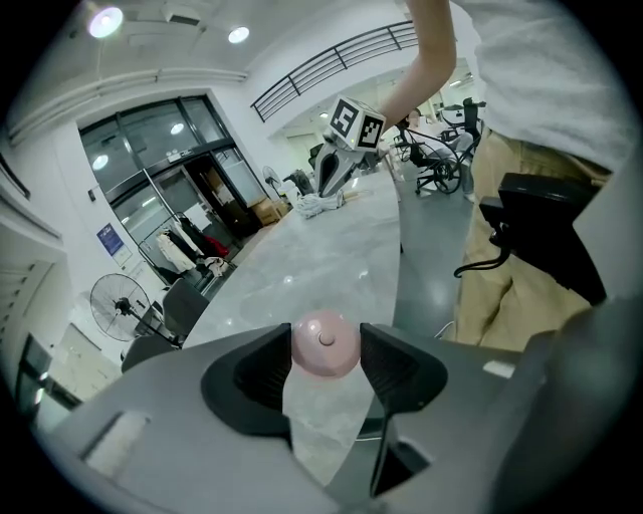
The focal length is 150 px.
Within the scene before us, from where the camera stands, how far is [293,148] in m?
5.39

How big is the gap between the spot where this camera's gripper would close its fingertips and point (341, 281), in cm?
20.8

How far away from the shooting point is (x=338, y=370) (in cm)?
7.9

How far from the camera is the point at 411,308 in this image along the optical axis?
2.896 ft

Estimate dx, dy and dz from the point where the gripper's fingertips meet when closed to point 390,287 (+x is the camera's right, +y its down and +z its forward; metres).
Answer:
(0.108, 0.009, 0.139)

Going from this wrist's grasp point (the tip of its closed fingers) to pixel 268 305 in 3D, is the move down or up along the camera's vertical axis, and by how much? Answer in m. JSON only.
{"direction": "down", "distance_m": 0.083}

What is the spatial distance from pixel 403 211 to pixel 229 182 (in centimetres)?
391.3

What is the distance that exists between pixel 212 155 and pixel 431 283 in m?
4.79

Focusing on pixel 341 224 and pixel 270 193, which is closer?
pixel 341 224

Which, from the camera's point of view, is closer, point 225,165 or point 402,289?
point 402,289

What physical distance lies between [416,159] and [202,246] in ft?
11.76

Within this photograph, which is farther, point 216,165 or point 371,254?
point 216,165

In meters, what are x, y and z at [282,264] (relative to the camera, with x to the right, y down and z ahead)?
(-0.135, 0.041, 0.482)

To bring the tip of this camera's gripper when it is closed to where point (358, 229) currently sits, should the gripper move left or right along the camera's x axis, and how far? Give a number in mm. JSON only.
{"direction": "right", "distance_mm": 93}

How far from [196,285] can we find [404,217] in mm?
4027

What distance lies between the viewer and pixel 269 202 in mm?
3679

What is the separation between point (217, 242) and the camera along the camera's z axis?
2.56 meters

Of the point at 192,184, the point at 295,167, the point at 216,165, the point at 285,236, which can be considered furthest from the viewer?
the point at 295,167

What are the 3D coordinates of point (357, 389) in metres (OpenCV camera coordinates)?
(0.043, 0.178, 0.154)

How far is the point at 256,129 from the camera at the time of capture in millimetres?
3723

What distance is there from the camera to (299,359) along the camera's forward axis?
0.278 feet

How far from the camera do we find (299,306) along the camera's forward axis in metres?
0.31

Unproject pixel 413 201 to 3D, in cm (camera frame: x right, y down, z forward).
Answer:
(116.4, -66.3, 175.2)

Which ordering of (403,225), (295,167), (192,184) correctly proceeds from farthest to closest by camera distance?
(295,167) > (192,184) > (403,225)

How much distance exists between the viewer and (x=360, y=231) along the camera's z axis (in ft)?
1.39

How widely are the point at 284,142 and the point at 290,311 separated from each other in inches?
251.38

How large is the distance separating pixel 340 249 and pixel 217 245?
2.98 meters
